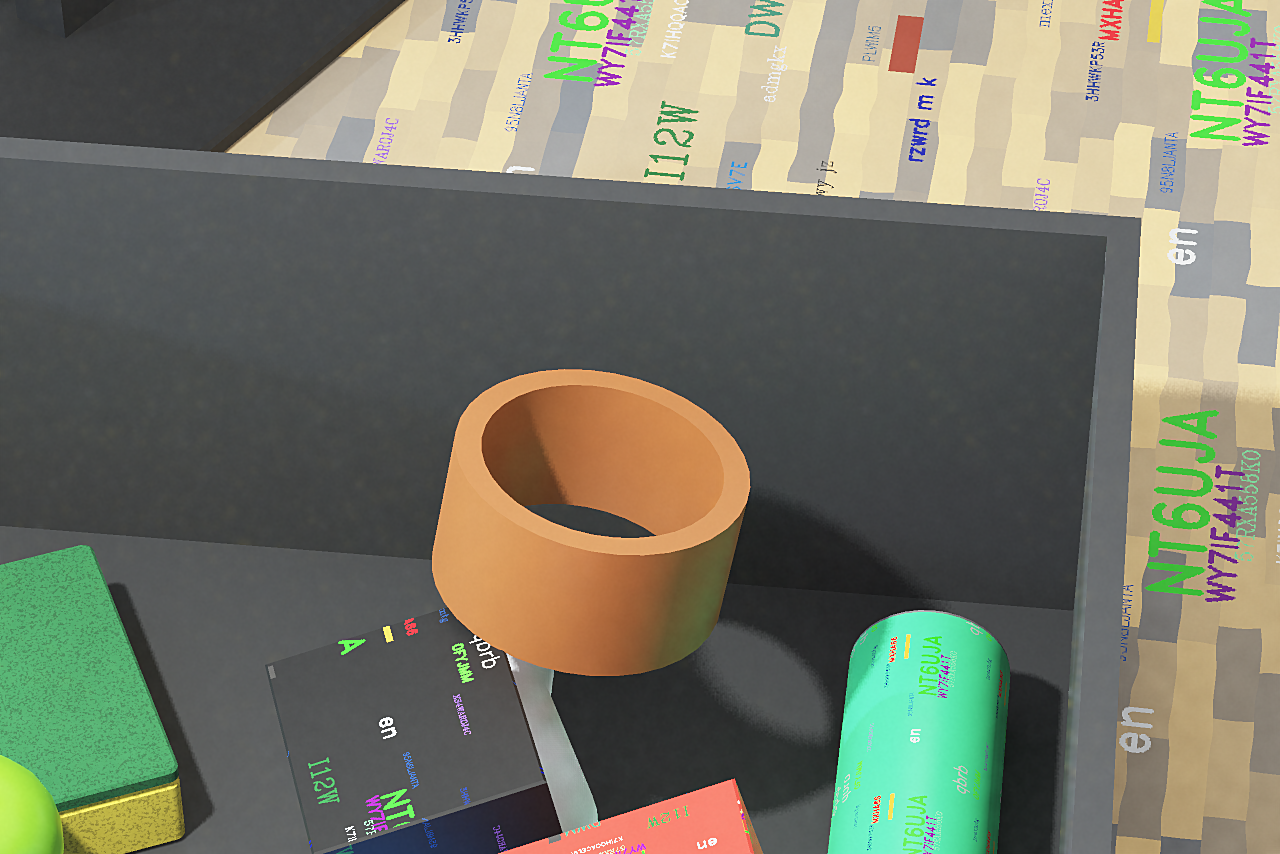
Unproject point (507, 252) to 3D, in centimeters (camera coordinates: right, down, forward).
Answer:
(-4.3, -5.7, 140.1)

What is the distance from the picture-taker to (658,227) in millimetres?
1387

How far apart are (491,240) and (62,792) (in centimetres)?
22.5

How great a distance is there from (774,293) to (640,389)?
69 mm

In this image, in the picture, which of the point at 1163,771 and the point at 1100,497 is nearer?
the point at 1100,497

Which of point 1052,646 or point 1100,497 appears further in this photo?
point 1052,646

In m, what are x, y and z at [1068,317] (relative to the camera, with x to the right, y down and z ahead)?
(0.139, -0.035, 1.392)

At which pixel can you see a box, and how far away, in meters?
[411, 743], 1.295 meters

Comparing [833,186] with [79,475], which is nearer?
[79,475]

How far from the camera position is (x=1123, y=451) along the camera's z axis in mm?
1292

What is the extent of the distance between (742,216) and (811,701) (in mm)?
176

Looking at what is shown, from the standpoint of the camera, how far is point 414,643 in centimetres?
132.8

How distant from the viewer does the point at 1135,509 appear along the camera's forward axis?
152.1 cm

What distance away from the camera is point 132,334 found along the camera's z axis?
1445 mm

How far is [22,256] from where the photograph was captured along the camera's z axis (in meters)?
1.427

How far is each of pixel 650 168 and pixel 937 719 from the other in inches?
14.39

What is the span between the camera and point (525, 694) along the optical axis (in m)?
1.367

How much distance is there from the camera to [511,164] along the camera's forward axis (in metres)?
1.667
